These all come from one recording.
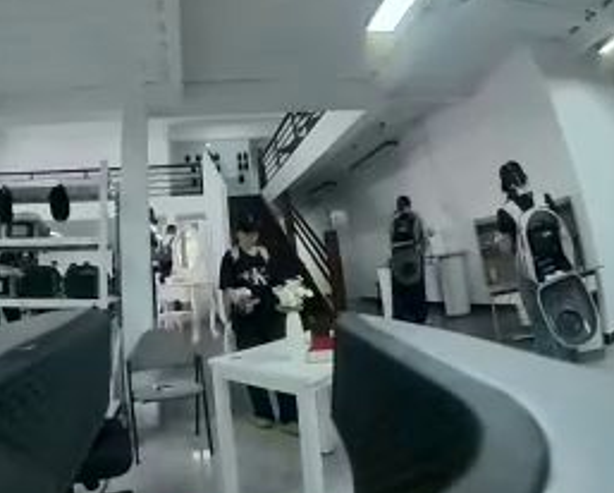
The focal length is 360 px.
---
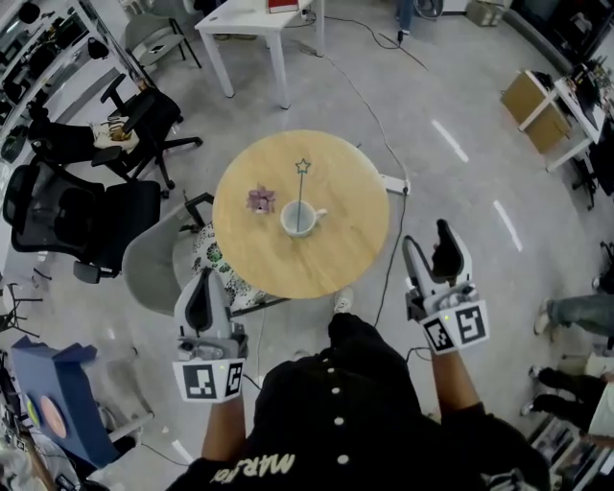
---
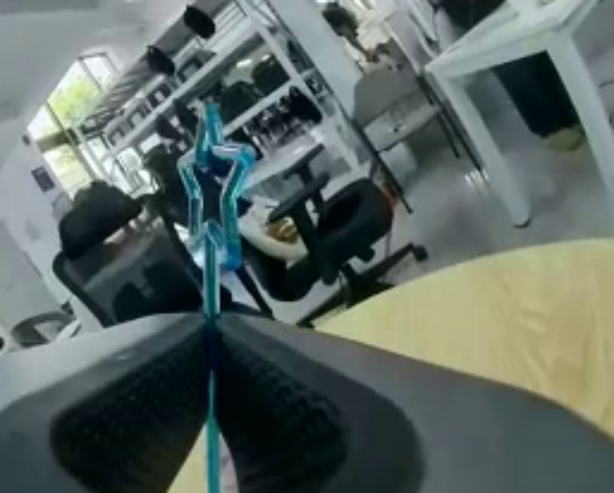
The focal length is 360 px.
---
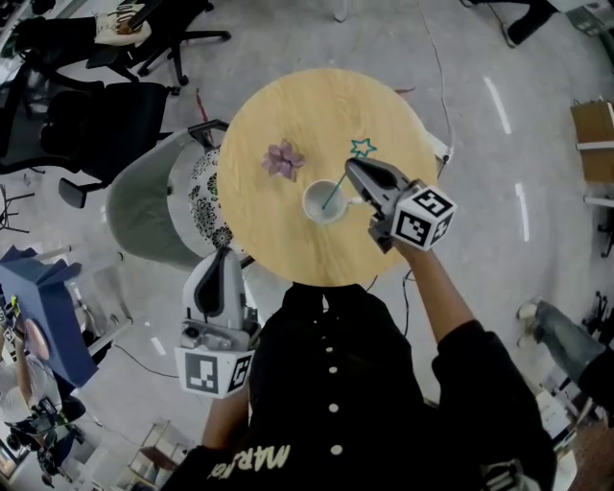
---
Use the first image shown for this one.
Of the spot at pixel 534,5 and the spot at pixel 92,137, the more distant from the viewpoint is the spot at pixel 92,137.
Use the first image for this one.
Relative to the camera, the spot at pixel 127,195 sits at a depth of 8.9 ft.
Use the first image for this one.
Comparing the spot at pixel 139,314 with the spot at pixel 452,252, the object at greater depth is the spot at pixel 452,252.
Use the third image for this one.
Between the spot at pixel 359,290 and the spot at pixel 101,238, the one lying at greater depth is the spot at pixel 359,290.
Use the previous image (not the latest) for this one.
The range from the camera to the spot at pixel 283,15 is 7.2 ft.
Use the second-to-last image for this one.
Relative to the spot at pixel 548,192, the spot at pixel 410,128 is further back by 1.2 ft.
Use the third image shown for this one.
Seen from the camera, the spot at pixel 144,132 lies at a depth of 8.4 ft.
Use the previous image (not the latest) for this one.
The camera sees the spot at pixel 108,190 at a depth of 4.2 ft.
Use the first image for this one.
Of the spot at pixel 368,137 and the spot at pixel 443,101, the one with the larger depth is the spot at pixel 368,137.
